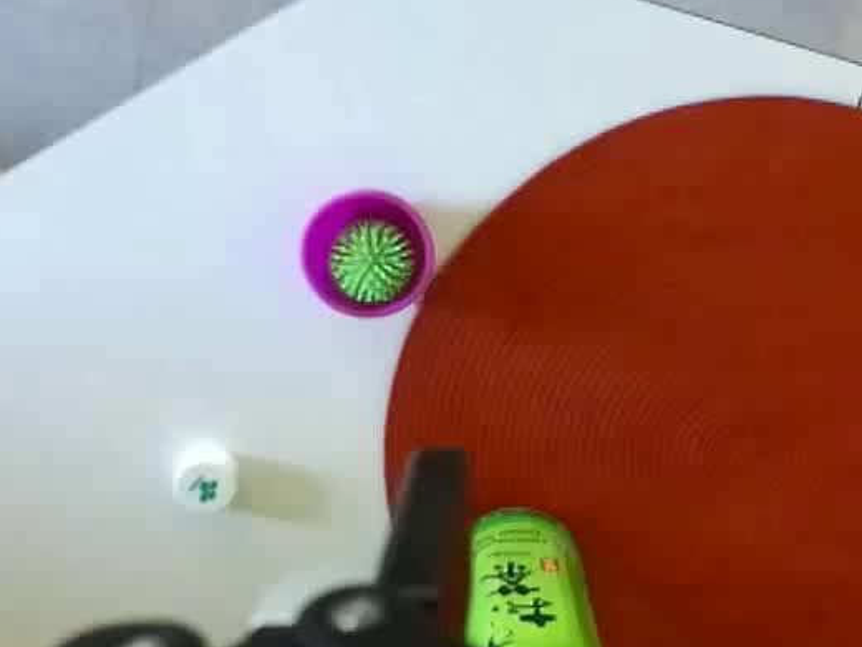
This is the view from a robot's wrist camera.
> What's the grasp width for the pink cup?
Roughly 6.0 cm
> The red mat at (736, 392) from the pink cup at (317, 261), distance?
Roughly 21.6 cm
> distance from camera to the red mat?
Roughly 61.2 cm
